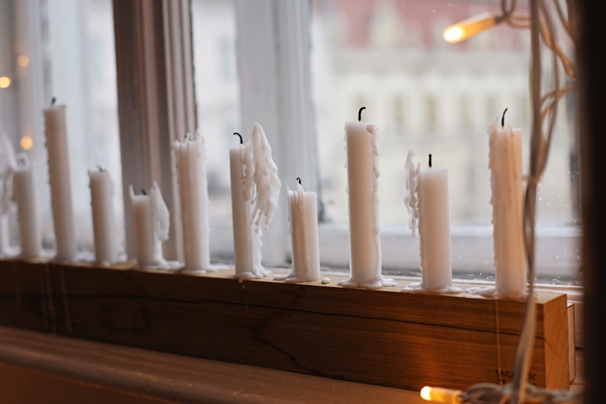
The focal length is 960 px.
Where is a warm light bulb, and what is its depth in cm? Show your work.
Location: (470, 27)
Opposite edges: (444, 37), (501, 17)
Size in the image = sqrt((501 - 444)**2 + (37 - 17)**2) = 60 px
Real size ~ 3.5 cm
Distance from the camera = focal length * real size / size in the image = 960 * 3.5 / 60 = 56.0 cm
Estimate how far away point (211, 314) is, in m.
0.79
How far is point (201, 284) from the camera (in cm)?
79.2
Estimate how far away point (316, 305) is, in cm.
71.7
